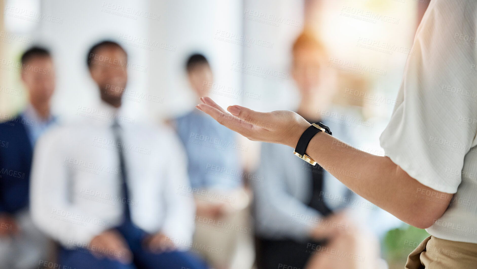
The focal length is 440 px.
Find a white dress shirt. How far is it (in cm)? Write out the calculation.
Pixel: (97, 179)
Opposite edges: (32, 172), (188, 184)
Span in the image = √((188 − 32)² + (184 − 172)²) = 156 px
Actual span ≈ 53.8 cm
Distance = focal length × actual span / span in the image = 440 × 53.8 / 156 = 151.7 cm
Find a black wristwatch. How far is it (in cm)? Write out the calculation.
Pixel: (307, 139)
Opposite edges: (299, 157), (320, 122)
Span in the image = √((320 − 299)² + (157 − 122)²) = 41 px
Actual span ≈ 5.9 cm
Distance = focal length × actual span / span in the image = 440 × 5.9 / 41 = 63.3 cm
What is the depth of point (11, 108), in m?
1.698
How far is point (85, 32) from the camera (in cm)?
184.2
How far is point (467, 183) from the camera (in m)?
0.541
